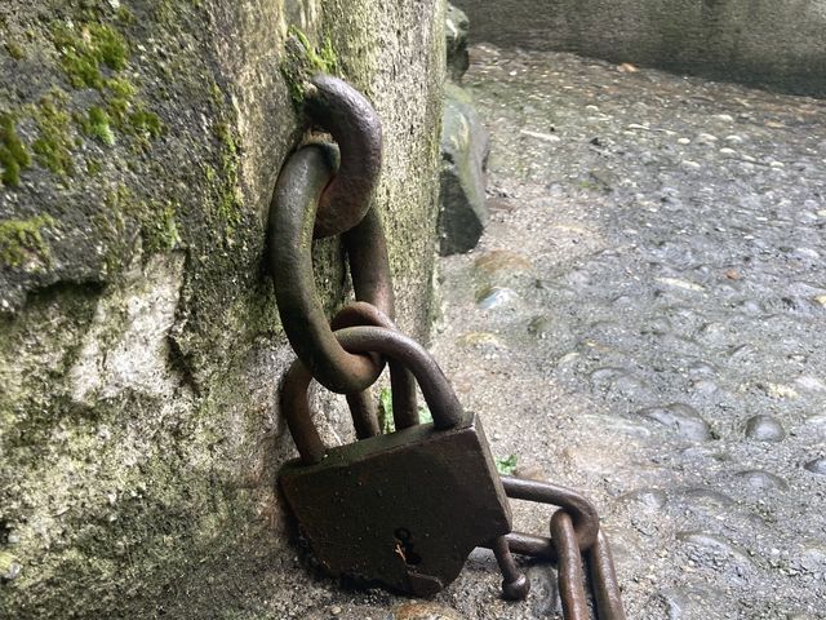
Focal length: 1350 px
At full length, the large metal ring located at (302,279) measures close to 79 millimetres.
In the depth comparison of the small rock located at (461,175) and the padlock located at (395,485), the closer one is the padlock.
For the padlock shackle located at (381,346), the width is 56 millimetres.
The straight-line distance between the padlock located at (395,485) and the large metal ring located at (302,279) is 89 millimetres.
From the viewpoint of this photo, the padlock shackle located at (381,346) is 459 millimetres away.
The padlock shackle located at (381,346) and the small rock located at (461,175) are 567 millimetres apart.
